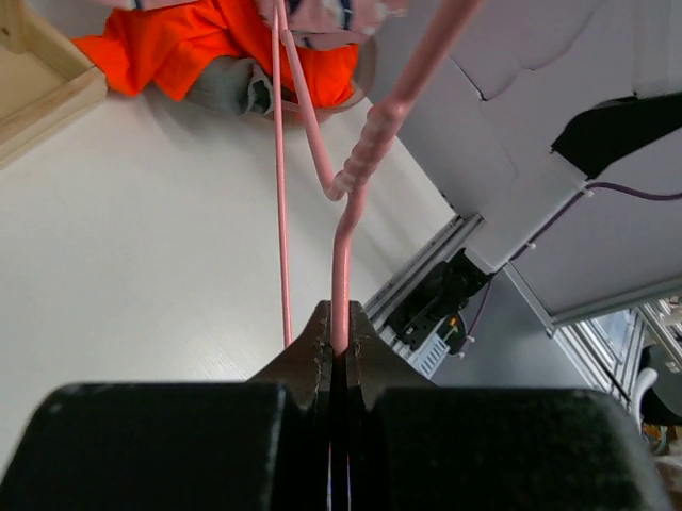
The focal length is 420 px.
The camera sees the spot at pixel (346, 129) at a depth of 31.4 inches.
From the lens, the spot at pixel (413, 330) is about 26.6 inches away.
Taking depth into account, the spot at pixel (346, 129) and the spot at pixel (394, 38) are 9.2 inches apart.
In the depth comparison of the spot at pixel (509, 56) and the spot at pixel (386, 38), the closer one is the spot at pixel (509, 56).
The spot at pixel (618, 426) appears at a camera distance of 1.3 inches.
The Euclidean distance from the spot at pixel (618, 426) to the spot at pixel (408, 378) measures 1.9 inches.
